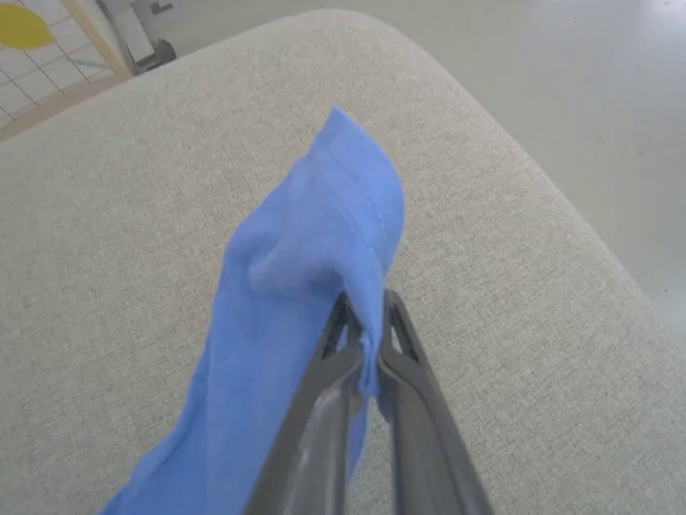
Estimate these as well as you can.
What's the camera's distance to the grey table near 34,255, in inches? Estimated at 9.6 inches.
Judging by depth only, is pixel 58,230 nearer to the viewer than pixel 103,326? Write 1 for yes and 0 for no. 0
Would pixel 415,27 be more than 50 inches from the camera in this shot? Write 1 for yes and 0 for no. 0
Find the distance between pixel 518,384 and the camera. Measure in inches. I'd estimate 7.5 inches.
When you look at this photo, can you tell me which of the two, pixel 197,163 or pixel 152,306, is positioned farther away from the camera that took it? I'd go with pixel 197,163.
